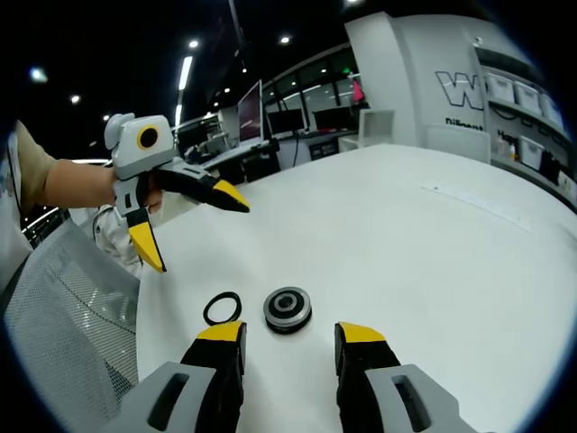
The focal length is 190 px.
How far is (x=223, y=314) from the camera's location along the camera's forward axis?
179mm

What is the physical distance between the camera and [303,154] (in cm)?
199.0

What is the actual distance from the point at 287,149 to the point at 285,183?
1.639 metres

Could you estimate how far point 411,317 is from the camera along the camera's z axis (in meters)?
0.130

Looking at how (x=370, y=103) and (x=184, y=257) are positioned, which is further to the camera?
(x=370, y=103)

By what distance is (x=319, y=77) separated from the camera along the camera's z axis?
2.789 meters

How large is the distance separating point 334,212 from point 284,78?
4.451 m

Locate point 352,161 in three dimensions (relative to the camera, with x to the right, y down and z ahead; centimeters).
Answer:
(21.7, -23.8, 61.9)

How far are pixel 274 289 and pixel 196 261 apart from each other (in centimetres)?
15.3

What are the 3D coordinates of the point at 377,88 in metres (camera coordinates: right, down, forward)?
(1.015, -1.648, 1.614)

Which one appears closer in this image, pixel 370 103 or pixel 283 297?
pixel 283 297

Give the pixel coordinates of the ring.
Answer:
[223, 308]

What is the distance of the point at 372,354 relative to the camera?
0.063 m

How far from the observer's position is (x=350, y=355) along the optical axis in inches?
2.64

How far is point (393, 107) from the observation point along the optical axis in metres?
1.618

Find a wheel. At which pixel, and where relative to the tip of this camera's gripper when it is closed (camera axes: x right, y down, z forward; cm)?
(287, 308), offset (-0.7, 0.4, 2.4)

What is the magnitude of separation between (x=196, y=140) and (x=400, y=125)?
125.59 inches

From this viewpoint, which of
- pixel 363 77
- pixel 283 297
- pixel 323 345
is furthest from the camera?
pixel 363 77

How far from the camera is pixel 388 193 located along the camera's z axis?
35.0cm
